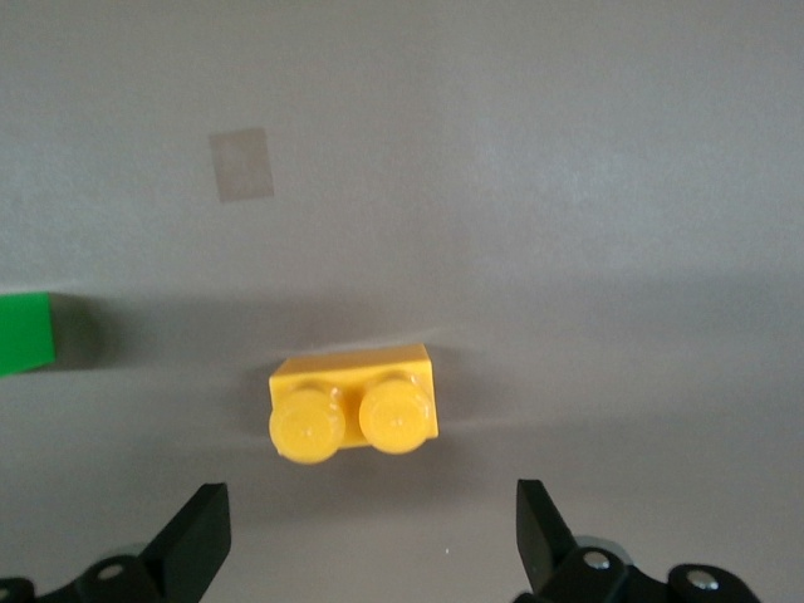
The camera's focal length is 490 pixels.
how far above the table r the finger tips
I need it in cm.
about 6.1 cm
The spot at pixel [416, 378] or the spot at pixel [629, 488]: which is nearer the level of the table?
the spot at pixel [629, 488]
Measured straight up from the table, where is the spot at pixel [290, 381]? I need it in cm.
about 3.3 cm
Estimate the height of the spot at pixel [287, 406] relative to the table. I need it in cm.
about 5.0 cm
